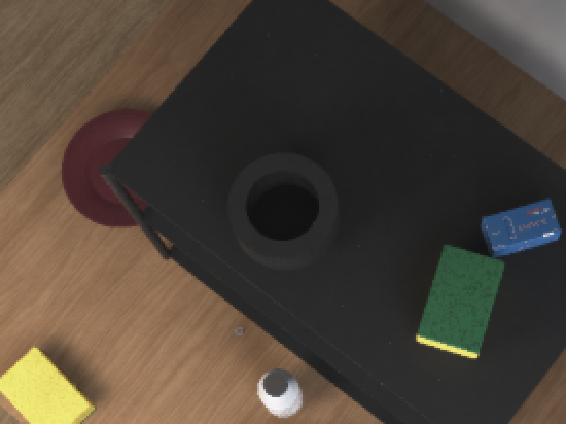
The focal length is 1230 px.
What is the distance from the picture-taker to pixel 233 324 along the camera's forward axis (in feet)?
5.511

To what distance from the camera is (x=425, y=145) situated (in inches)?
52.51

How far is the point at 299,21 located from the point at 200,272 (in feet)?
1.463

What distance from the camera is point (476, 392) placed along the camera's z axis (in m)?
1.253

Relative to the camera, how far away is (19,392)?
5.375ft

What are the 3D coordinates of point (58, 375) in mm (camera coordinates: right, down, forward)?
(-293, 215, 1640)

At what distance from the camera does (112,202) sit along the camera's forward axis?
5.707 feet

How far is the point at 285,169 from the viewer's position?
4.229 feet

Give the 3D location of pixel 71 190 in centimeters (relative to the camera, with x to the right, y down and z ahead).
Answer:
(-29.2, -2.9, 173.8)

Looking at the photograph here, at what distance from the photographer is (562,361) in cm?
162.5

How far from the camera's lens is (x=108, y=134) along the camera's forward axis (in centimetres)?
176.4
